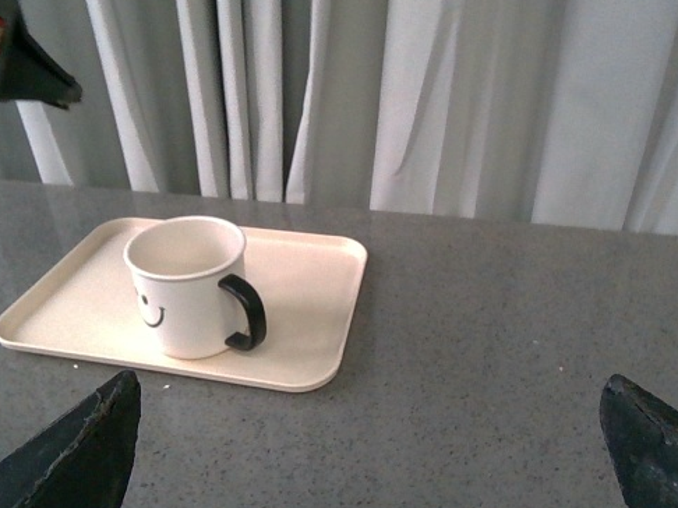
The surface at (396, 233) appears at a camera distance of 64 centimeters.
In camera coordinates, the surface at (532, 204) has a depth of 65 centimeters.
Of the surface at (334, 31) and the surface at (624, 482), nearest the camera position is the surface at (624, 482).
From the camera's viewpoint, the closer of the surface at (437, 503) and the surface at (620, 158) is the surface at (437, 503).
